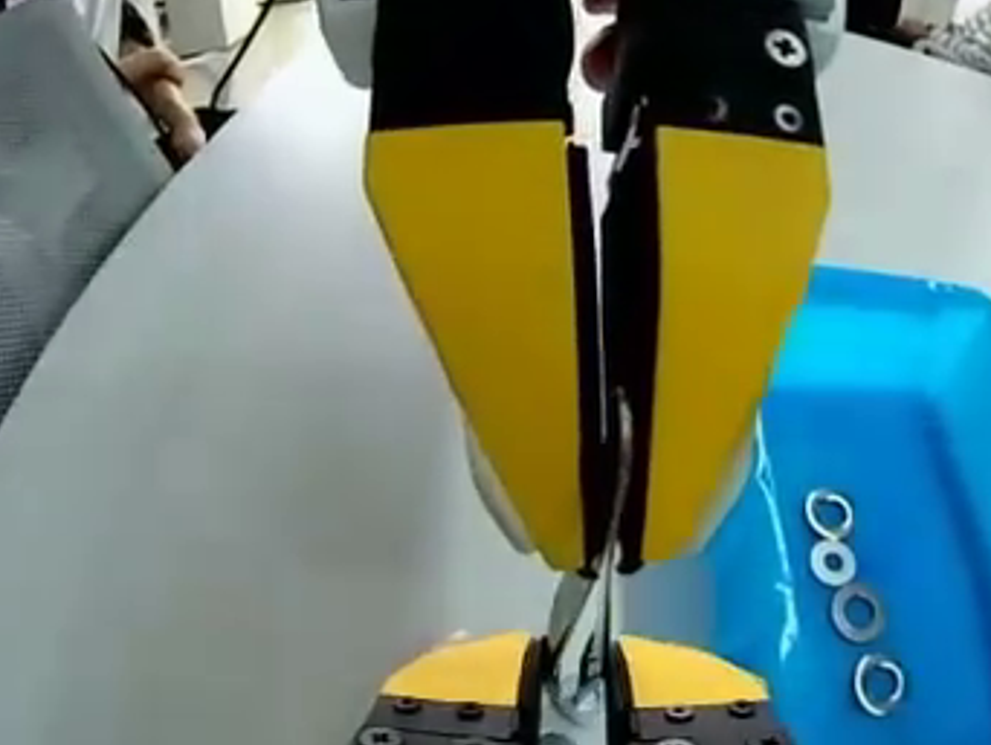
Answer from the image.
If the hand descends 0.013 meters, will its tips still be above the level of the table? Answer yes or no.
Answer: Yes.
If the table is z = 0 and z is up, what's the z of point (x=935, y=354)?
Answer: 0.024 meters.
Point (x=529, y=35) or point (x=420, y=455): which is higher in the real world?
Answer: Point (x=529, y=35).
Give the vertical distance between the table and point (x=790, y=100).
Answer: 0.141 meters.
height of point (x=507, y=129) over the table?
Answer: 0.137 meters.
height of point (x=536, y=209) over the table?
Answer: 0.131 meters.
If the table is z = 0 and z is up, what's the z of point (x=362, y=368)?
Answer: 0.000 meters.
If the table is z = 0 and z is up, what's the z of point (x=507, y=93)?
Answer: 0.140 meters.
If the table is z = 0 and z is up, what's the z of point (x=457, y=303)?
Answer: 0.124 meters.
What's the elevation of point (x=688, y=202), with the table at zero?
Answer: 0.132 meters.
